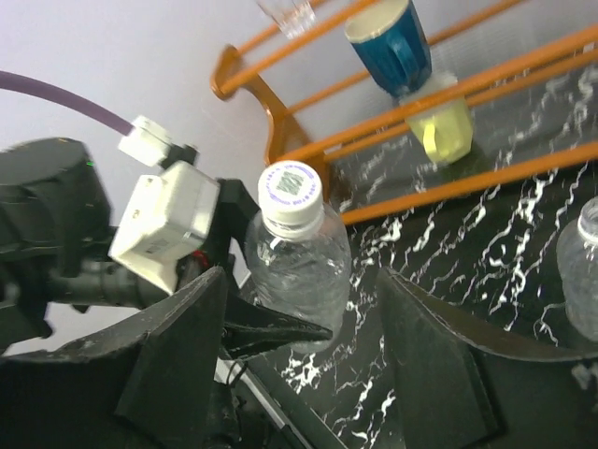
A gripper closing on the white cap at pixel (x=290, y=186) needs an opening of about 3.0 centimetres.
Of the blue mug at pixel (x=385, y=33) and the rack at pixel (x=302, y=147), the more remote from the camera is the rack.
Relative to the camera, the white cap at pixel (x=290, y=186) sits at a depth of 17.0 centimetres.
